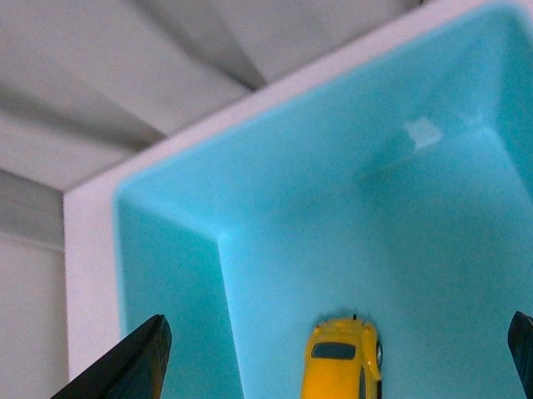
[request] Fingertips to the toy: how far? [inches]
[reply] approx. 5.9 inches
